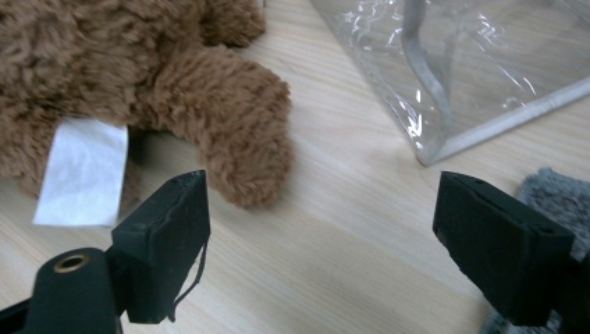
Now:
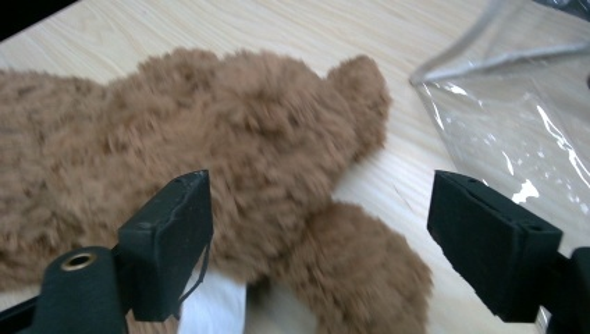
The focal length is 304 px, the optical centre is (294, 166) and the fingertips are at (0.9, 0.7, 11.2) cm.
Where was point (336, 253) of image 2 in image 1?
[192, 70]
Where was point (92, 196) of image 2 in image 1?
out of view
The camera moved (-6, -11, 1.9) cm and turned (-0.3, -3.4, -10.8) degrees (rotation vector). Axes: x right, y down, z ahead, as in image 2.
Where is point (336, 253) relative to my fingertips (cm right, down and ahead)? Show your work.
Same point in image 1: (192, 70)
Lens distortion: small
With the camera's turn undone = (192, 70) rotated by (0.3, 3.4, 10.8) degrees = (231, 54)
Disparity in y = 54 - 253 = -199 px
Pixels from centre = 54 - 166 = -112 px
Depth = (focal length × move down - pixels from centre × move ahead) / disparity = (304 × (-11) - (-112) × 1.9) / (-199) = (-3344 - (-212.8)) / (-199) = -3131.2 / (-199) = 15.7 cm
Right of the camera = (x - centre x) × depth / focal length = (336 - 294) × 15.7 / 304 = 2.2 cm
Down from the camera = (y - centre y) × depth / focal length = (253 - 166) × 15.7 / 304 = 4.5 cm
Offset = (right, down, depth) - fingertips = (2.2, 4.5, 15.7) - (0.9, 0.7, 11.2) = (1.3, 3.8, 4.5) cm
If I closed now, would that point be between the fingertips? no
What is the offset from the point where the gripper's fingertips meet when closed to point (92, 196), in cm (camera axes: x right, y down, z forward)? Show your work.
Same point in image 1: out of view, so can't triangulate
Estimated depth ≈ 16.9 cm
Right of the camera ≈ -11.4 cm
Down from the camera ≈ 1.7 cm
Offset = (right, down, depth) - fingertips = (-11.4, 1.7, 16.9) - (0.9, 0.7, 11.2) = (-12.3, 1.0, 5.7) cm
If I closed now, would that point be between the fingertips? no
